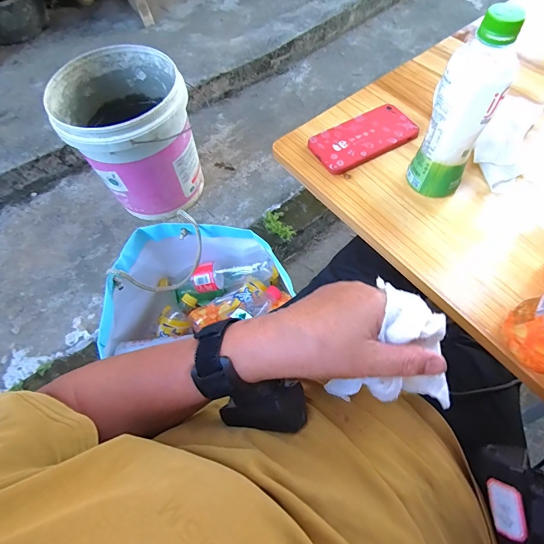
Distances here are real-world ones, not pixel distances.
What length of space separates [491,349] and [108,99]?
3.495 ft

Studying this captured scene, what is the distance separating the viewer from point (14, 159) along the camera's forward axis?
43.31 inches

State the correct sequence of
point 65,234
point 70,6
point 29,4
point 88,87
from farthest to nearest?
point 70,6 > point 29,4 > point 65,234 > point 88,87

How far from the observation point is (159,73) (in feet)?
2.999

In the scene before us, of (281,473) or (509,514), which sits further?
(509,514)

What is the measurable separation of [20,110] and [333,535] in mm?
1442

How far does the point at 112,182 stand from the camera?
931 millimetres

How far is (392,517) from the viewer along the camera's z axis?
0.755 ft

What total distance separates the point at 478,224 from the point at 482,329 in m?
0.124

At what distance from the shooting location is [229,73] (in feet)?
4.052

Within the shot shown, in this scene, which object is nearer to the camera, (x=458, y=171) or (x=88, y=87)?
(x=458, y=171)

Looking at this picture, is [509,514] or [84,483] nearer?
[84,483]

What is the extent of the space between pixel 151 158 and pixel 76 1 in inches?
44.56

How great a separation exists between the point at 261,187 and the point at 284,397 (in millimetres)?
908

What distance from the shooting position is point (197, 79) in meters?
1.202

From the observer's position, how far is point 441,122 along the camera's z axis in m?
0.339

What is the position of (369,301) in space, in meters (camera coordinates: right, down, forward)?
(0.070, 0.020, 0.256)

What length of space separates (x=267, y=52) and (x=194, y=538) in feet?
4.657

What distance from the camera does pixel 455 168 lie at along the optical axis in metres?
0.378

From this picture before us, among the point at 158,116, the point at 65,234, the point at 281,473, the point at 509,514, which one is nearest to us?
the point at 281,473

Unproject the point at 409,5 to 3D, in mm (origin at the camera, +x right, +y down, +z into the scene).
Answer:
(617, -1197, 1532)

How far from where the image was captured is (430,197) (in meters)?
0.414

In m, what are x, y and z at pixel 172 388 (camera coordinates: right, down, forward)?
(-0.072, 0.084, 0.271)
